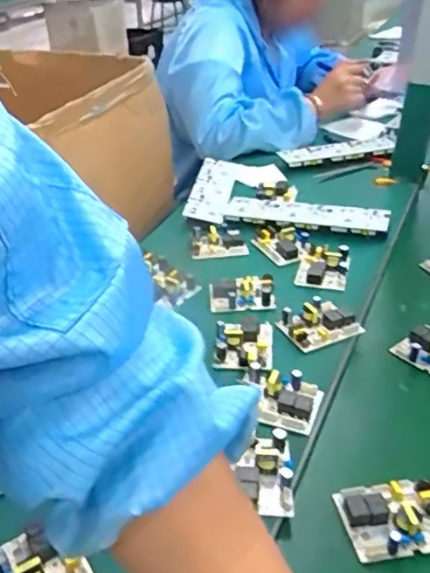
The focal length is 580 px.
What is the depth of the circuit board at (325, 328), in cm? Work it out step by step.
Edge pixels: (275, 323), (365, 329)
Real size ≈ 10.4 cm
Apparent size = √((365 − 275)² + (329 − 323)²) = 90 px
Depth = focal length × real size ÷ apparent size = 580 × 10.4 ÷ 90 = 67.0 cm
